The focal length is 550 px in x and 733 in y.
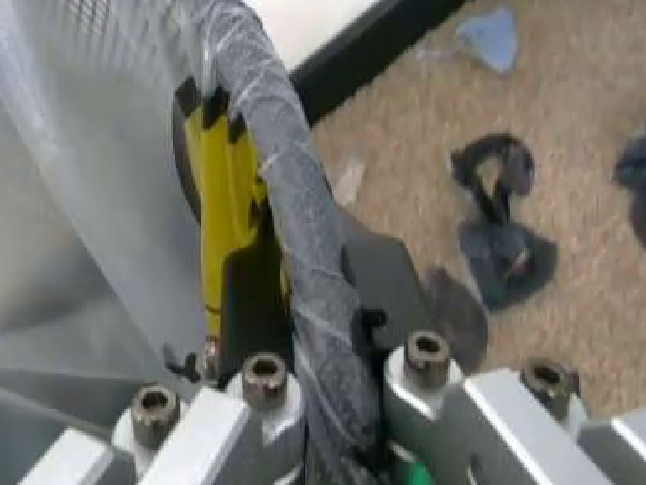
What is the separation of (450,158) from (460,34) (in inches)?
3.71

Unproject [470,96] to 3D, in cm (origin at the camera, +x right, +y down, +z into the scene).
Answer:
(11.5, -8.7, 45.3)

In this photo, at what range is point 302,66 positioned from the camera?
451 millimetres

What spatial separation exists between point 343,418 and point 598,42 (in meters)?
0.426

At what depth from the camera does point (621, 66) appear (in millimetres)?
428

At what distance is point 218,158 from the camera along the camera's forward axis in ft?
0.390

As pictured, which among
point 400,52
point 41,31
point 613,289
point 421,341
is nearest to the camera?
point 421,341

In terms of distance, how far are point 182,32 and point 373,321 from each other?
0.217ft

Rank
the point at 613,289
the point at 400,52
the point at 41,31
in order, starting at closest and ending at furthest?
the point at 41,31 → the point at 613,289 → the point at 400,52

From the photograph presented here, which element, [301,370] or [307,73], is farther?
[307,73]

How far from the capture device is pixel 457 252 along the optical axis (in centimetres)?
40.4

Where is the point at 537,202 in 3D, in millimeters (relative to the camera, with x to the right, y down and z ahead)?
(148, -21, 405)

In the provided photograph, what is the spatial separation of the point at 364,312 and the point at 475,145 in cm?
36.0

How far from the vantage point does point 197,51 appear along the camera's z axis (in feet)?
0.387

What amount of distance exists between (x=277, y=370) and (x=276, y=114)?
0.127 ft

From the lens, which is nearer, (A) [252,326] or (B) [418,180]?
(A) [252,326]

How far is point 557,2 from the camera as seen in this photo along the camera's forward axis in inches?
18.27

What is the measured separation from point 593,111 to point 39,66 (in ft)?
1.271

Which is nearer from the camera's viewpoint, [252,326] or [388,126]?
[252,326]

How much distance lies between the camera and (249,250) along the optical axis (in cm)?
11.3

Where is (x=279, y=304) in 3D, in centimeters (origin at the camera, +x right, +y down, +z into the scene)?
(-0.8, 0.9, 10.4)

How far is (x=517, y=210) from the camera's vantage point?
1.332ft

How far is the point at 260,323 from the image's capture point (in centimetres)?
10.0
